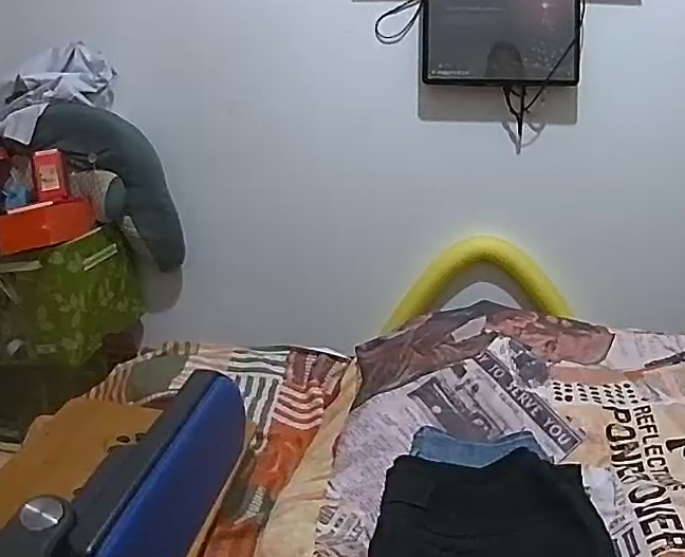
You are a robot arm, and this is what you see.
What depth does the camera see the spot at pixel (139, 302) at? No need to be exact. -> About 1.87 m
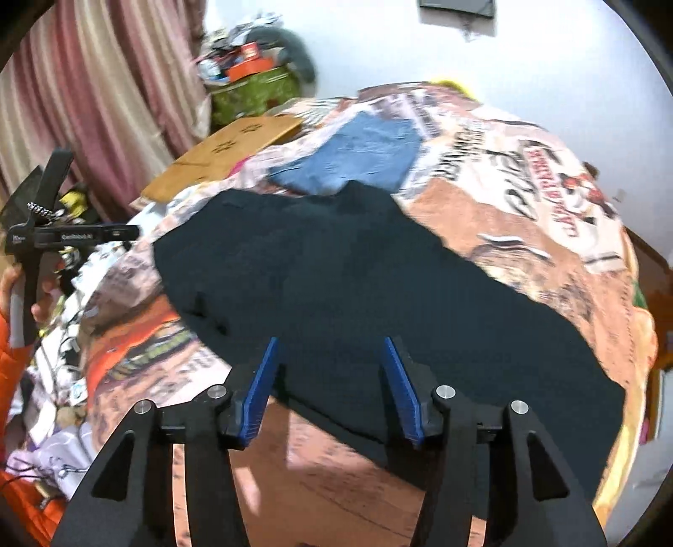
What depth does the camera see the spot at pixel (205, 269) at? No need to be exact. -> About 0.25 m
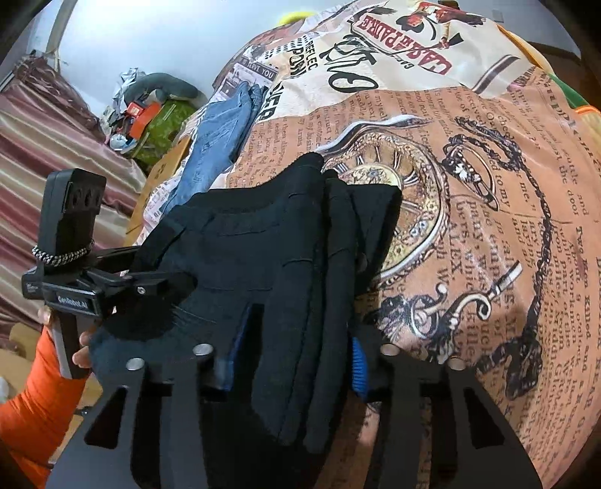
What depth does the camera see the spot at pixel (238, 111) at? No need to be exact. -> About 0.41 m
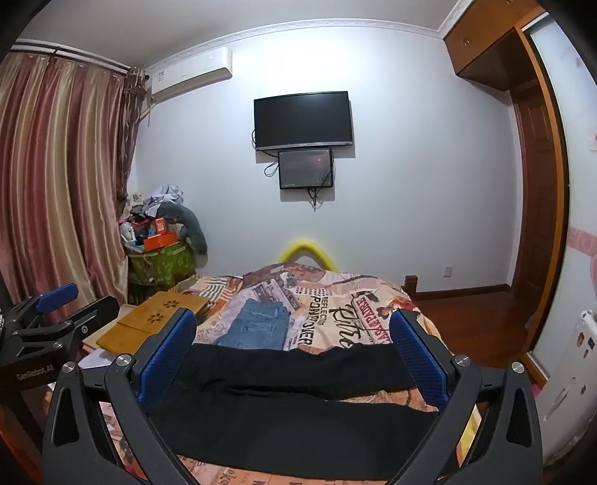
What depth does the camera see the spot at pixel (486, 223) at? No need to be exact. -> About 1.50 m
